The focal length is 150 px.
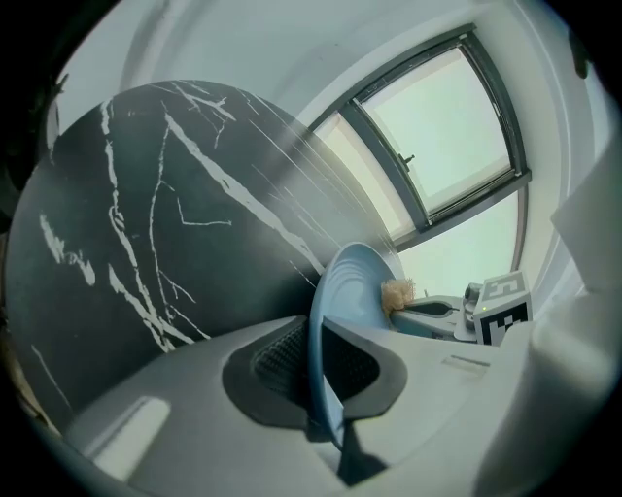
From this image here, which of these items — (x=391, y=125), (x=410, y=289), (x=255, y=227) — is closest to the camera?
(x=255, y=227)

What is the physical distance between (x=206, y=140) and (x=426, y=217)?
1097 mm

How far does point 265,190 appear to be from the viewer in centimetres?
14.8

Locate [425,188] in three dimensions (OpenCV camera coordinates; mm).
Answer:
(723, -362, 754)

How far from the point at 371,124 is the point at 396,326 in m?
0.841

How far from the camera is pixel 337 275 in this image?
0.516ft

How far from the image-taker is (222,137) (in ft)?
0.430

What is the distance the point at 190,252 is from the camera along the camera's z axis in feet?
0.245

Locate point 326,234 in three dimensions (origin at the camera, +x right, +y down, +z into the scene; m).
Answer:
(0.021, -0.016, 0.199)

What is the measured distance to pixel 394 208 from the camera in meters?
0.867

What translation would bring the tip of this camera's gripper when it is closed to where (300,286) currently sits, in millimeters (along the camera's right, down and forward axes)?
(-16, -17, 18)

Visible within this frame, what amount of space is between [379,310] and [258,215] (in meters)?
0.212

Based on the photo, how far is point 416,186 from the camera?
2.521ft

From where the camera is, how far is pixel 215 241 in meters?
0.089

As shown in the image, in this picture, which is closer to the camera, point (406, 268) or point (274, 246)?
point (274, 246)

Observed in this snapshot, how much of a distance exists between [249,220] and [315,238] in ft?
0.273

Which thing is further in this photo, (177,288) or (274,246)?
(274,246)

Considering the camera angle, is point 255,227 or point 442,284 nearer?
point 255,227

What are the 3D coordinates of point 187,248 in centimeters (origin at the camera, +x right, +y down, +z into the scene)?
(-7.4, 0.2, 7.4)

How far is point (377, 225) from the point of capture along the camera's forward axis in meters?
0.474

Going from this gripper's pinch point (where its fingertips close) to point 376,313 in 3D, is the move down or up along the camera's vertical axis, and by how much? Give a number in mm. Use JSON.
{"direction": "down", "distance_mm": 45}

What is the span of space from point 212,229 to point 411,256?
1324 mm

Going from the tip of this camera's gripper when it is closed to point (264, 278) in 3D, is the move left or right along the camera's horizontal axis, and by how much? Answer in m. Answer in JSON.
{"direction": "left", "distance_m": 0.042}

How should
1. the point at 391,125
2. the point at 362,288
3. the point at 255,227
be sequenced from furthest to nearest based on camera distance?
the point at 391,125
the point at 362,288
the point at 255,227

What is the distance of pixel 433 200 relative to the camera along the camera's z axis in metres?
0.773

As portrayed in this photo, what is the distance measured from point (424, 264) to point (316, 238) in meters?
1.338

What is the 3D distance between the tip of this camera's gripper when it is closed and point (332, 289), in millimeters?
42
